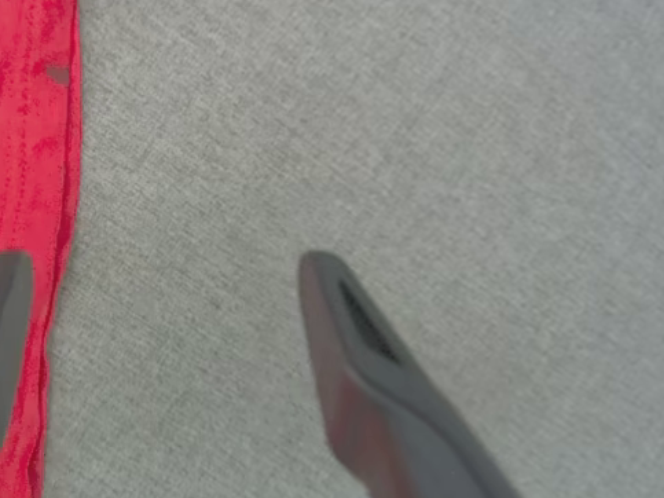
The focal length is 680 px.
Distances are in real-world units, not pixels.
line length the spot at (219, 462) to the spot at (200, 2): 5.8 in
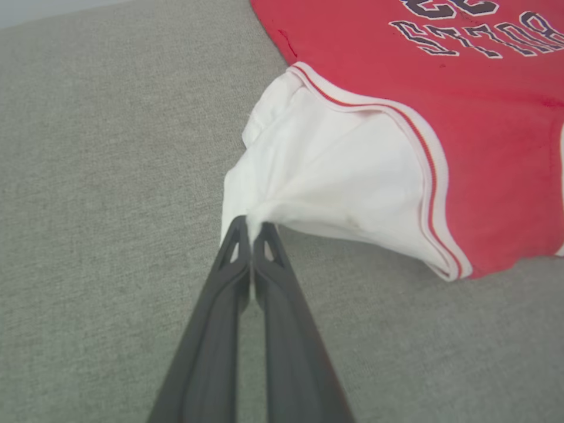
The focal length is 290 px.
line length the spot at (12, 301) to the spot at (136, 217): 2.9 in
